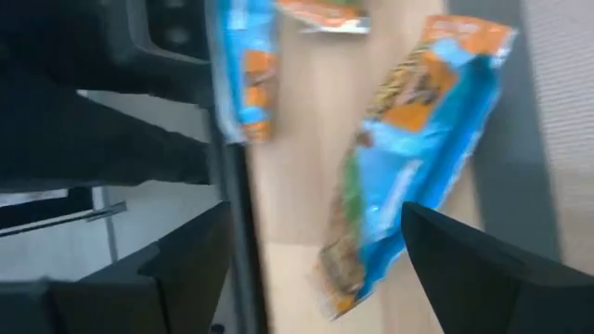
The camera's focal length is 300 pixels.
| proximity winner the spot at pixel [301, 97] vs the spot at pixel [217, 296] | spot at pixel [217, 296] |
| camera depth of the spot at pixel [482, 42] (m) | 0.10 |
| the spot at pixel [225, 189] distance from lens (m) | 0.19 |
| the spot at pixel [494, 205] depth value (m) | 0.12 |
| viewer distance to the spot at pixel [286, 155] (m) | 0.17 |
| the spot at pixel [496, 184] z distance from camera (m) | 0.12 |
